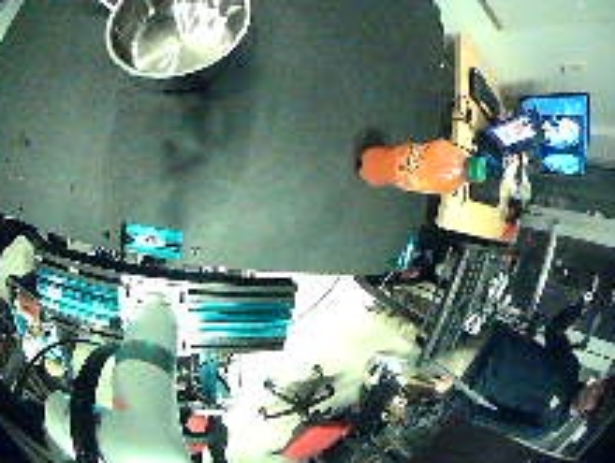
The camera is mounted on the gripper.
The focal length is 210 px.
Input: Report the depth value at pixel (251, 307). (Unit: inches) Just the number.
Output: 18.8
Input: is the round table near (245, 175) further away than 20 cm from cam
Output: Yes
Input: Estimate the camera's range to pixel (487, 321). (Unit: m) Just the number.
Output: 0.856
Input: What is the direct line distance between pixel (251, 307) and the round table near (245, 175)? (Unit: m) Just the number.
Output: 0.312
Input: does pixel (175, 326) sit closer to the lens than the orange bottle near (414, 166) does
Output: No
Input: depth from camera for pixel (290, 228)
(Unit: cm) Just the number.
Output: 35.7
